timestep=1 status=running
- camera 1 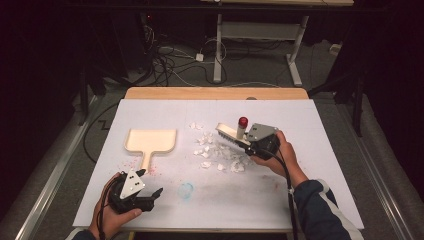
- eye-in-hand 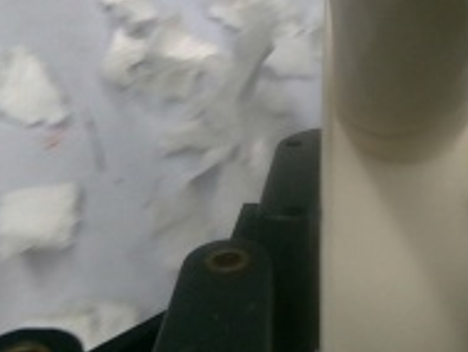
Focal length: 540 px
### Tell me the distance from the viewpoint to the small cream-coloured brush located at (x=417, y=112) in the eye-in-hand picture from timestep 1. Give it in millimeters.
Roughly 83 millimetres.

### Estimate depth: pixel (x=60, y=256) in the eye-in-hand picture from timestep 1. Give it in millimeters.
Roughly 172 millimetres.

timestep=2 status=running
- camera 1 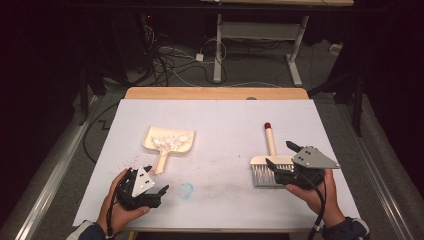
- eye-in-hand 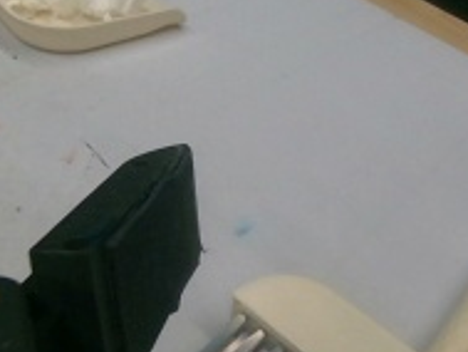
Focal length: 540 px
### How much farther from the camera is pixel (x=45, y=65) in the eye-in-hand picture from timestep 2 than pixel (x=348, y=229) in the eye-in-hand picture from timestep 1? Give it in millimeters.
260 millimetres.

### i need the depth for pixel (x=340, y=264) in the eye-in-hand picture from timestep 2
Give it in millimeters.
Roughly 254 millimetres.

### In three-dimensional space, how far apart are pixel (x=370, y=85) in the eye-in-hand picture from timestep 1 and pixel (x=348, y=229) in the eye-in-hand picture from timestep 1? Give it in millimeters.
Roughly 23 millimetres.

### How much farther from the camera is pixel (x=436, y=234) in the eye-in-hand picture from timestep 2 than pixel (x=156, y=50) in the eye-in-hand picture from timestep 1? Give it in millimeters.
54 millimetres.

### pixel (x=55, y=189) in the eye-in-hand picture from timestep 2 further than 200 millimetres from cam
Yes.

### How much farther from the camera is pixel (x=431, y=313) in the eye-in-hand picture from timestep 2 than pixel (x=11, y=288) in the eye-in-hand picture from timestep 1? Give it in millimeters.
71 millimetres.

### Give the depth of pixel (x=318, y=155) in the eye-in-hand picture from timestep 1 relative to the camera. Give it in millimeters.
Roughly 98 millimetres.

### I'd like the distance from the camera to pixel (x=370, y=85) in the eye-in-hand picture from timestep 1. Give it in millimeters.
Roughly 82 millimetres.

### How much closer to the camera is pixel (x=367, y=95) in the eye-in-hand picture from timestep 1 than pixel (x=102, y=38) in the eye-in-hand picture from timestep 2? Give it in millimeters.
273 millimetres.

